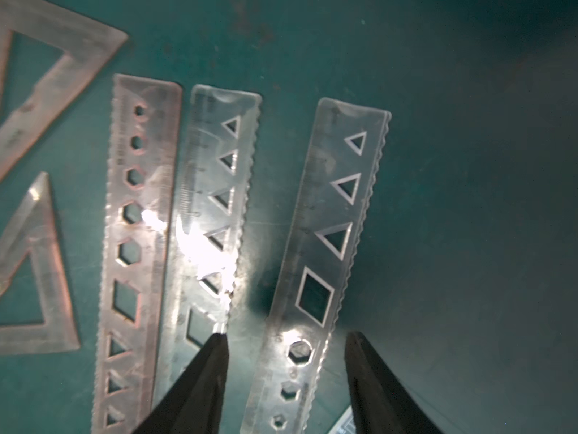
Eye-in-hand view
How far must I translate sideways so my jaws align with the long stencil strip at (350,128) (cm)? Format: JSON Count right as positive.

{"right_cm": 3.2}

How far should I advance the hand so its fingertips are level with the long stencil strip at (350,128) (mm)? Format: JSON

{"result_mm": 51}

